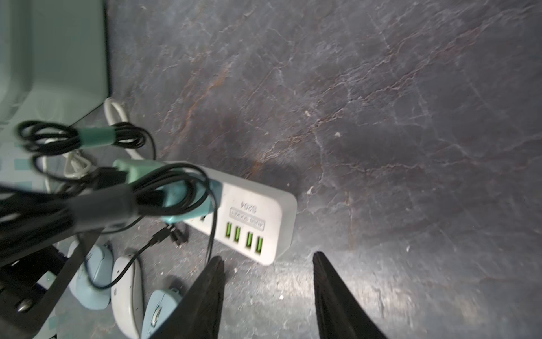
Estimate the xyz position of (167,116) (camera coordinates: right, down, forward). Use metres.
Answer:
(-0.134, -0.060, 0.256)

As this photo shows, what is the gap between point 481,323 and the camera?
0.11 metres

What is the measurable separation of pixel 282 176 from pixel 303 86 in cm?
7.5

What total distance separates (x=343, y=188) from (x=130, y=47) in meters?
0.37

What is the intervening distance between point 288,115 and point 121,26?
0.35 m

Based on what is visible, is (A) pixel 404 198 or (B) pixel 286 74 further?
(B) pixel 286 74

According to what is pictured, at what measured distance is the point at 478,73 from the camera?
0.363 feet

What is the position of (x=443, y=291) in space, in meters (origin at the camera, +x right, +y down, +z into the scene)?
(0.111, 0.075, 0.118)

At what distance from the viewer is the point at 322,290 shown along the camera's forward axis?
0.08 metres

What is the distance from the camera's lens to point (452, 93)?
116 mm

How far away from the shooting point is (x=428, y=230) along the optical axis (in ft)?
0.40

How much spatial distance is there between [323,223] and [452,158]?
92 millimetres

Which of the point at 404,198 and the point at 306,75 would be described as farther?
the point at 306,75

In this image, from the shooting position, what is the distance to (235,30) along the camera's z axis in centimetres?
20.0

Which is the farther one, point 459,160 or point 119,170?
point 119,170

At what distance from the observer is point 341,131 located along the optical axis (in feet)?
0.48

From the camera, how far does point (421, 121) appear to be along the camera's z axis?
124 millimetres

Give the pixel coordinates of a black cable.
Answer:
(132,260)
